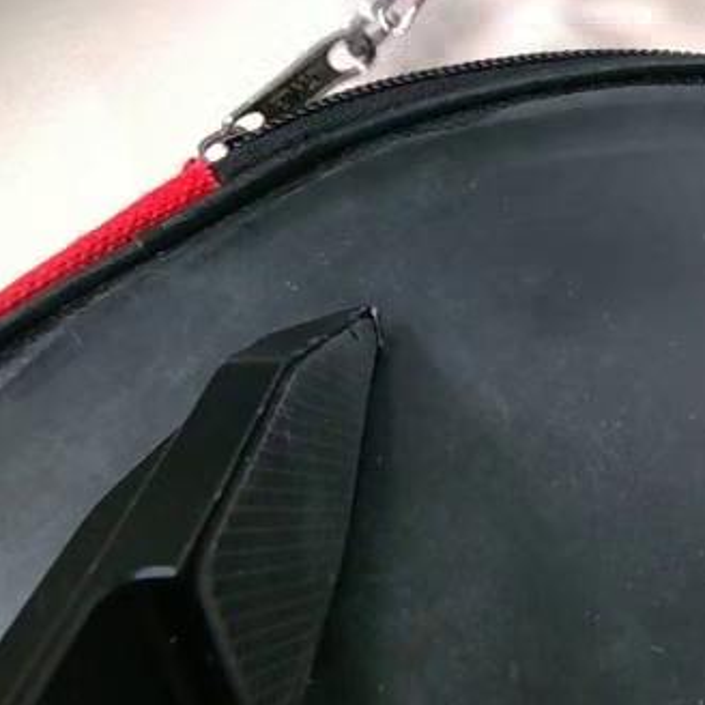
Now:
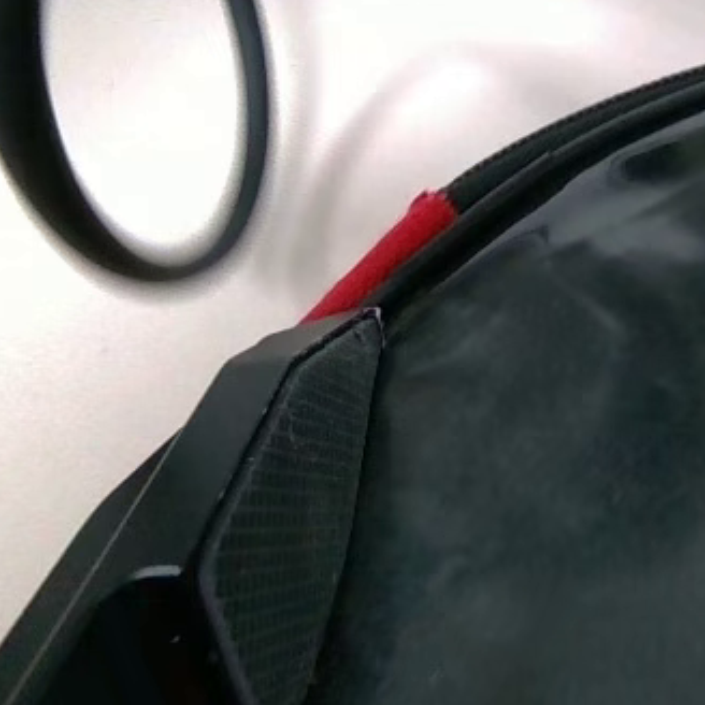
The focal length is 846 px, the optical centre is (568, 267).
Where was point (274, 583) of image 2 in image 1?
on the gripper
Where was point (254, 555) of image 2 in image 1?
on the gripper
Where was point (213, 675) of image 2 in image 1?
on the gripper
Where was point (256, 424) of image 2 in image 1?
on the gripper
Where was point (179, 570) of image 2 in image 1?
on the gripper
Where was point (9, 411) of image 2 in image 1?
out of view
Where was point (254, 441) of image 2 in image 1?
on the gripper
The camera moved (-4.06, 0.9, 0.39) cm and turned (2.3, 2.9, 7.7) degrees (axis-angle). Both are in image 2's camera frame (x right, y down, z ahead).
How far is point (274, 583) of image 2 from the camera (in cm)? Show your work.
Match in image 1: it moves with the camera, so can't triangulate
Depth by eye ≈ 6.8 cm
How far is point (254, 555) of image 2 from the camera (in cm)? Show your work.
Match in image 1: it moves with the camera, so can't triangulate
Depth by eye ≈ 6.6 cm
